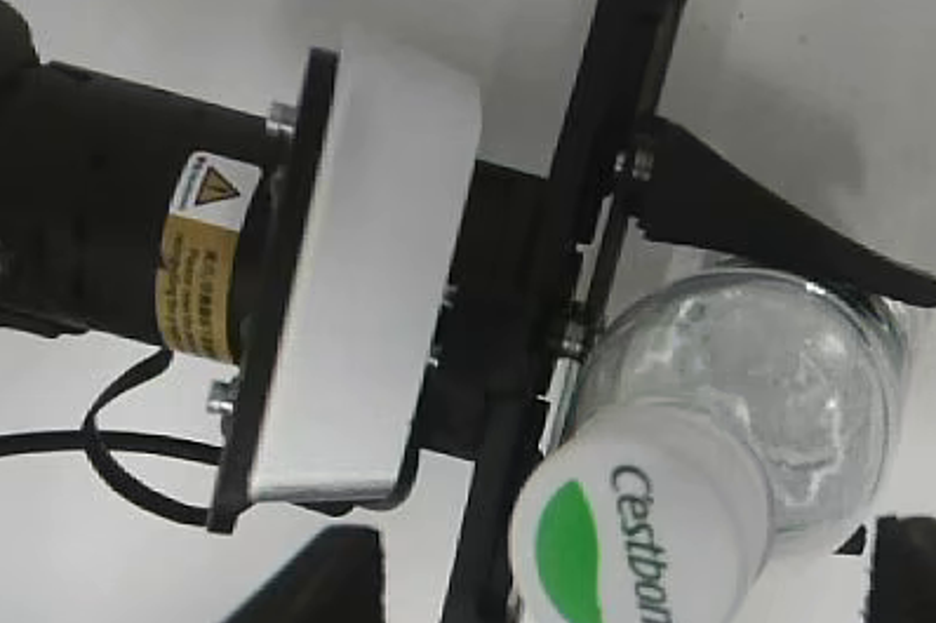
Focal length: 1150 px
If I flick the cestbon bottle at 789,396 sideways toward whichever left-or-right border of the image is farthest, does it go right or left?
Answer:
left
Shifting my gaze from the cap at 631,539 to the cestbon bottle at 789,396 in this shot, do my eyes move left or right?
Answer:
right
